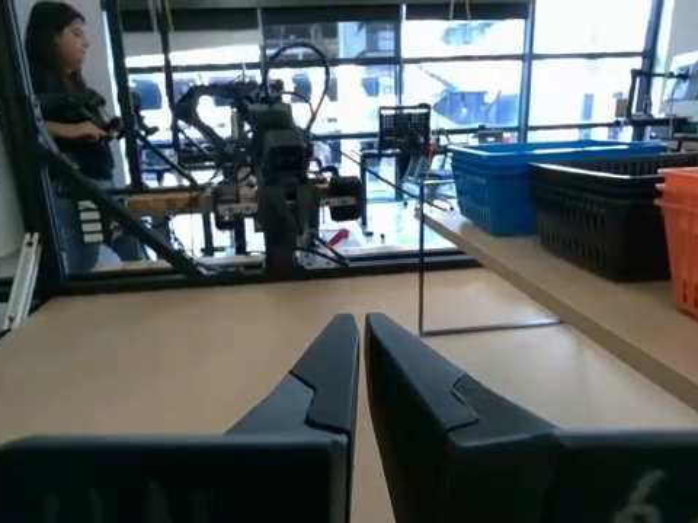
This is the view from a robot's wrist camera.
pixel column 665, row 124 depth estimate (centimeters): 343.8
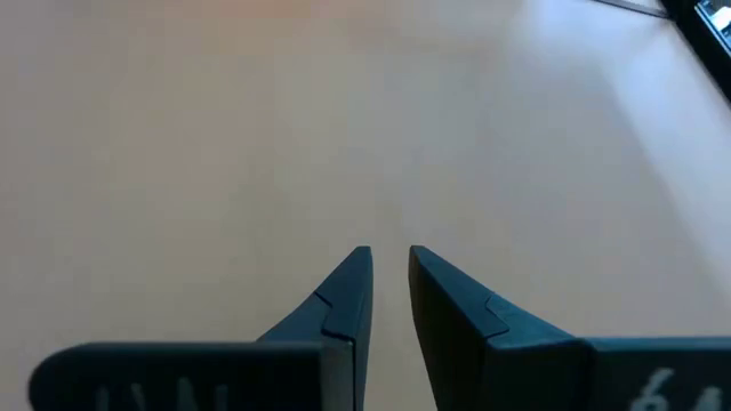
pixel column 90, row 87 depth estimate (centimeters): 16.2
